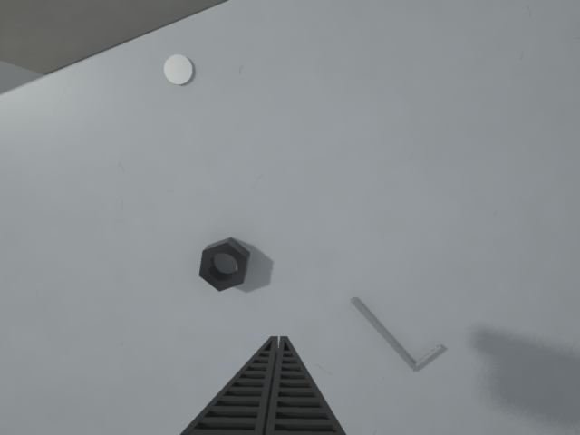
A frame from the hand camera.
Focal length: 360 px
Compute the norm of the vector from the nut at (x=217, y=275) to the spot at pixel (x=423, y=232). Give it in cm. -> My estimate is 15.5 centimetres.
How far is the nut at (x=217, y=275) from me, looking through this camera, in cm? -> Around 26.3 centimetres.
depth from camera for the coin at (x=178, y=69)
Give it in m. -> That's 0.247 metres.
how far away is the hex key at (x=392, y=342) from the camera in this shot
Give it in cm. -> Its depth is about 27.6 centimetres.
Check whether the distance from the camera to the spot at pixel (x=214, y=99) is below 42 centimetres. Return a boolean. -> true
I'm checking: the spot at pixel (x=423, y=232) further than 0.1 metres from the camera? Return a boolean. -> true
